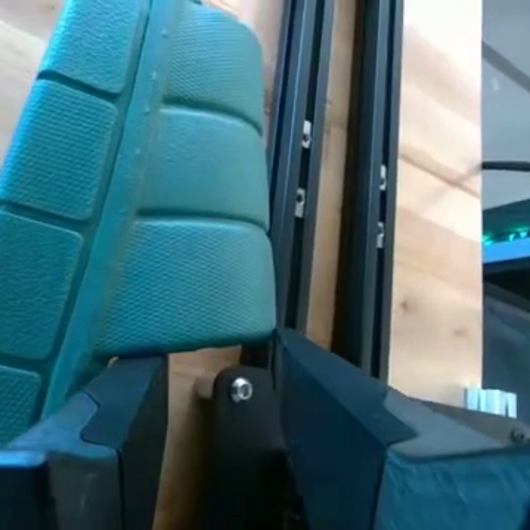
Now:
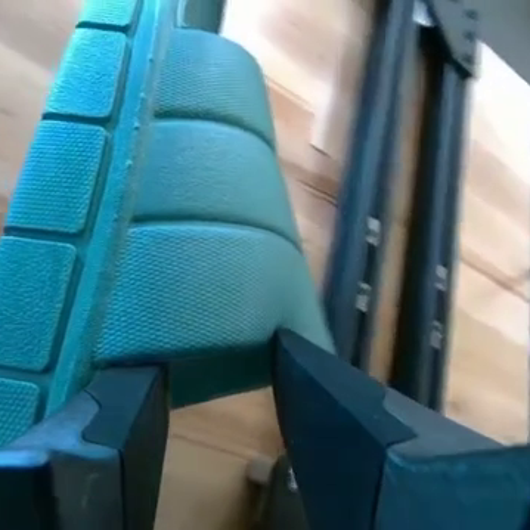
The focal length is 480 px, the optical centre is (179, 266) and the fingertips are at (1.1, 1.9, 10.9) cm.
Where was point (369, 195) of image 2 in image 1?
[303, 99]
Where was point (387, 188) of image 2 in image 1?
[320, 88]
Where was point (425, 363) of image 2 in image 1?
[371, 267]
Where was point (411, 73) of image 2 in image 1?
out of view
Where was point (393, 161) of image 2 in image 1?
[325, 61]
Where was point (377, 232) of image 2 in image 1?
[310, 134]
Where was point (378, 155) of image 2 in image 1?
[310, 57]
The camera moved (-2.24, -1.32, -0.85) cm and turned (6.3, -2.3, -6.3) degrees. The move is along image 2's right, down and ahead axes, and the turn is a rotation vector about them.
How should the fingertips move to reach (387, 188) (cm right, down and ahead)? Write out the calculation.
In image 1: (320, 88)
Lens distortion: small
Corrected for the turn = (320, 88) rotated by (-6.3, 2.3, 6.3) degrees = (352, 161)
Shift in x = 352 - 387 = -35 px
Pixels from centre = 352 - 179 = 173 px
Depth = (focal length × move right - pixels from centre × move ahead) / shift = (480 × (-2.24) - 173 × (-0.85)) / (-35) = (-1075.2 - (-147.05)) / (-35) = -928.15 / (-35) = 26.5 cm
Right of the camera = (x - centre x) × depth / focal length = (387 - 179) × 26.5 / 480 = 11.5 cm
Down from the camera = (y - centre y) × depth / focal length = (188 - 266) × 26.5 / 480 = -4.3 cm
From the fingertips = (right, down, depth) - fingertips = (11.5, -4.3, 26.5) - (1.1, 1.9, 10.9) = (10.4, -6.2, 15.6) cm
Between the fingers? no
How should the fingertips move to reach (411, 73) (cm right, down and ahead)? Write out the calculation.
In image 1: out of view, so can't triangulate
Estimated depth ≈ 28.4 cm
Right of the camera ≈ 13.9 cm
Down from the camera ≈ -11.6 cm
From the fingertips = (right, down, depth) - fingertips = (13.9, -11.6, 28.4) - (1.1, 1.9, 10.9) = (12.8, -13.5, 17.5) cm
Between the fingers? no
